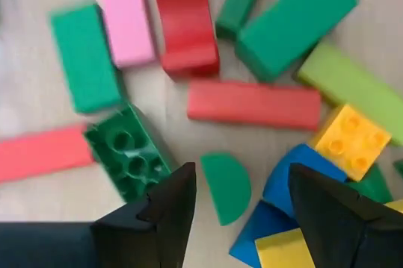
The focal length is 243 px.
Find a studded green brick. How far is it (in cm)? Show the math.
Position in the image: (129, 151)
Edges: (104, 169), (152, 139)
Apparent span = sqrt((152 - 104)^2 + (169 - 139)^2) = 57 px
Actual span ≈ 2.9 cm
Distance = focal length * actual span / apparent span = 243 * 2.9 / 57 = 12.4 cm
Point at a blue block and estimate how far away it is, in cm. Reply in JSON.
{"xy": [279, 184], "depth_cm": 13.1}
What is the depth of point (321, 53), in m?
0.135
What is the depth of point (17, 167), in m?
0.137
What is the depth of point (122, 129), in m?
0.128
